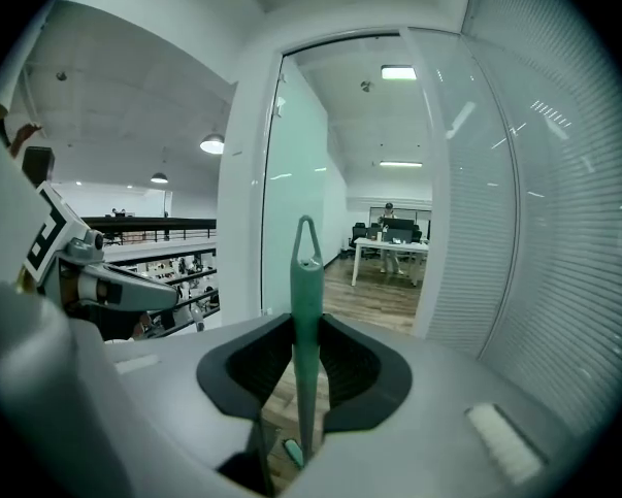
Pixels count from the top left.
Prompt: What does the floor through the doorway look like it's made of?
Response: Wood or wood-look planks.

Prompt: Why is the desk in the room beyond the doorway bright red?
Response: The desk in that room isn't red; it's white.

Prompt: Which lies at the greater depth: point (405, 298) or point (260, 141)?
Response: point (405, 298)

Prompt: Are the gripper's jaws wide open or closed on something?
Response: The jaws are closed around a slim green object with a loop at its top.

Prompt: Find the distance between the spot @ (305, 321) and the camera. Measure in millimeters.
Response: about 102 mm

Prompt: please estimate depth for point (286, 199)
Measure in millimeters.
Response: about 1042 mm

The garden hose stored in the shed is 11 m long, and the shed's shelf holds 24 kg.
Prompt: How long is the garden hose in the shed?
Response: The garden hose is 11 m long.

